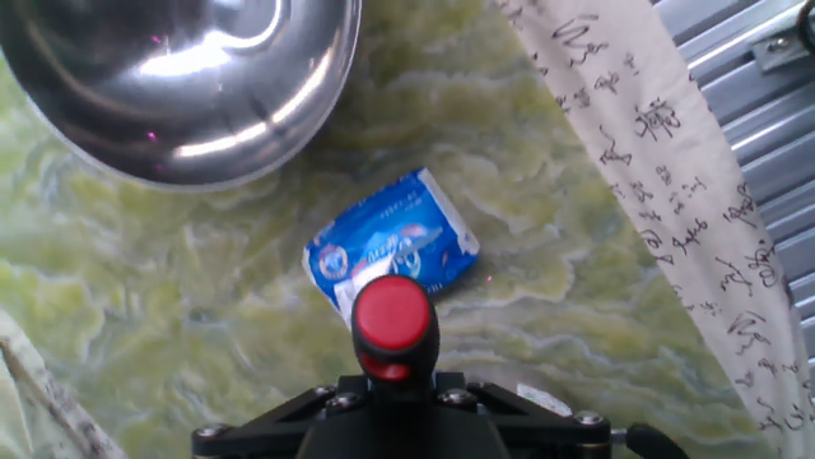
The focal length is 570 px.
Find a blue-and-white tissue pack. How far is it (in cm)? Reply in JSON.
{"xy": [400, 235], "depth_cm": 51.0}
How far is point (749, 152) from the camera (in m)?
0.494
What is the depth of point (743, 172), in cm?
49.7
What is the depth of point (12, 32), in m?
0.422
